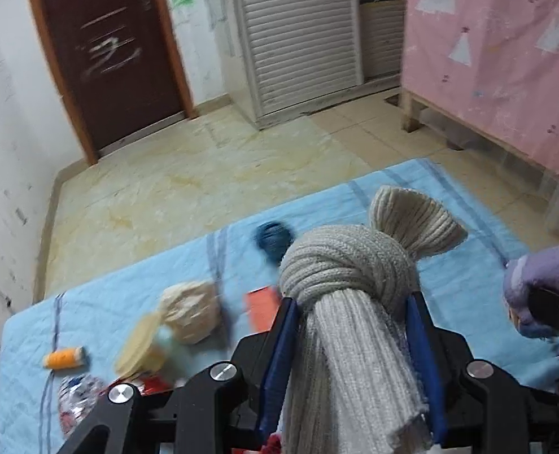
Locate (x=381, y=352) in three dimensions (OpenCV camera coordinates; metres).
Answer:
(0.027, 0.034, 0.087)

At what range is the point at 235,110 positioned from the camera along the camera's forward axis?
236.4 cm

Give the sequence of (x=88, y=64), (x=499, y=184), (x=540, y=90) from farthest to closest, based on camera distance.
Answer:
(x=88, y=64) → (x=499, y=184) → (x=540, y=90)

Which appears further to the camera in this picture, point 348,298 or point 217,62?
point 217,62

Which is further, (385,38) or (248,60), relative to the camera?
(385,38)

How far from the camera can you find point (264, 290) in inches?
10.74

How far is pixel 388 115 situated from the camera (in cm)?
194.3

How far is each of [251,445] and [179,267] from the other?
0.289 metres

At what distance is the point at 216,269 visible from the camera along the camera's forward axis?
0.328 meters

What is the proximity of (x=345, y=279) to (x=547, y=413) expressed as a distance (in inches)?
2.98

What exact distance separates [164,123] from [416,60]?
70.26 inches

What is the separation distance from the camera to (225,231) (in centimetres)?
36.2

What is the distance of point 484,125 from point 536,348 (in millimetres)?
1352

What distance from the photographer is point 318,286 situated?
0.113 metres

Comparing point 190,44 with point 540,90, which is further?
point 190,44

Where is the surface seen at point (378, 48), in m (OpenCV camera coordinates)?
(0.615, -1.202, 2.043)

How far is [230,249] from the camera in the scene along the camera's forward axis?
34.2cm

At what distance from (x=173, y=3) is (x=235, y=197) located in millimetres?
1434

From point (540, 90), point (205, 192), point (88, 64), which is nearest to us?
point (540, 90)

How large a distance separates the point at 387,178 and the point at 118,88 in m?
2.351

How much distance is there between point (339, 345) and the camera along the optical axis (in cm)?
9.3

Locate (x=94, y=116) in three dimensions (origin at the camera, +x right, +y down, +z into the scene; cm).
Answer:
(-136.4, -75.5, 214.7)

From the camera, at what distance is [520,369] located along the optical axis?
19.3 cm
